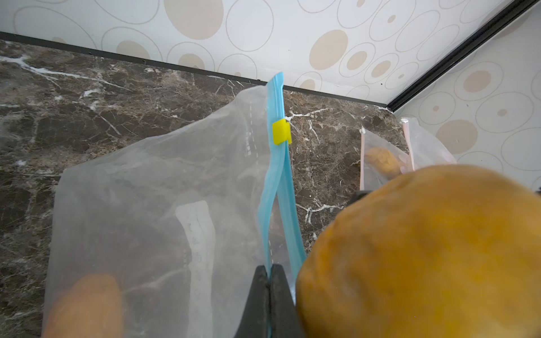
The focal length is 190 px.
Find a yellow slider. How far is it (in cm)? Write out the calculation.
Pixel: (282, 131)
Edge pixels: (280, 119), (282, 142)
Size in pixels = sqrt((282 - 280)**2 + (142 - 119)**2) = 23 px
Actual size ~ 1.5 cm
Distance = focal length * actual size / size in pixels = 190 * 1.5 / 23 = 12.4 cm
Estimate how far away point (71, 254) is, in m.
0.223
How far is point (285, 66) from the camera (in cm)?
51.5
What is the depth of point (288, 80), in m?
0.555
